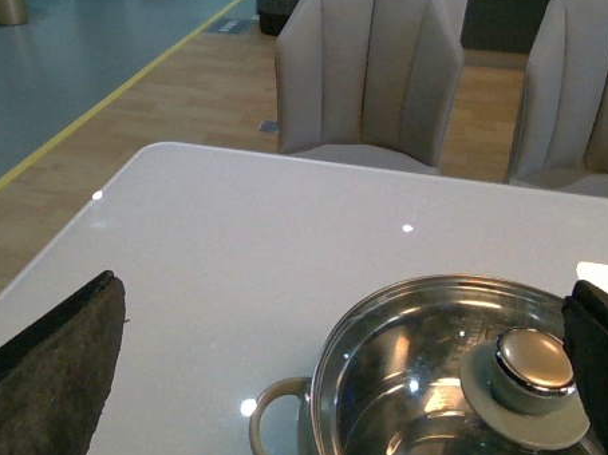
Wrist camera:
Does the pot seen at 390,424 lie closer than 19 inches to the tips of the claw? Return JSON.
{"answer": true}
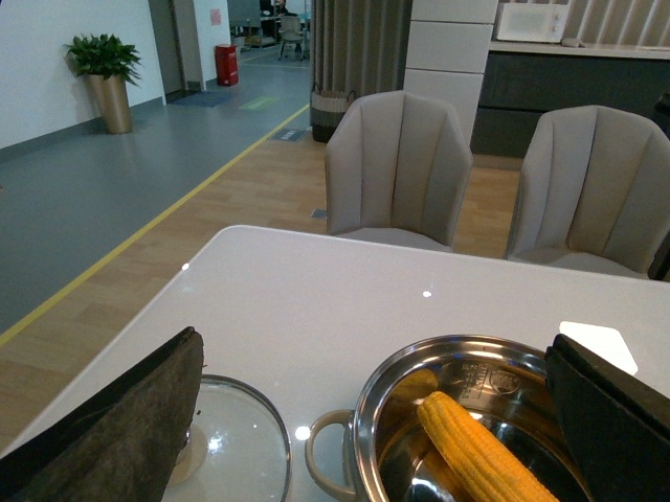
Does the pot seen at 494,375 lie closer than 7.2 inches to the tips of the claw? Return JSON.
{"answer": false}
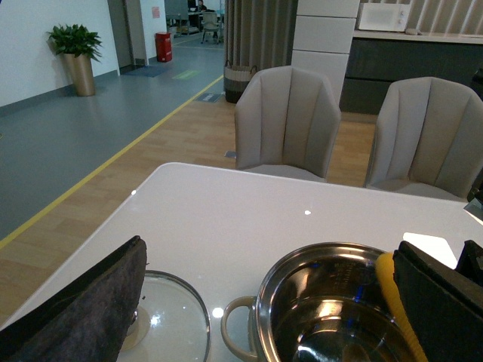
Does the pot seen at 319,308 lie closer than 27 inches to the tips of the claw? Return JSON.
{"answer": true}
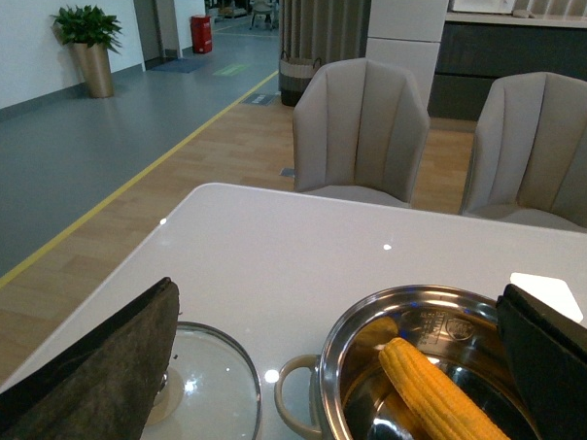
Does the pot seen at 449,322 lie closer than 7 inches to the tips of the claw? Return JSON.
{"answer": false}
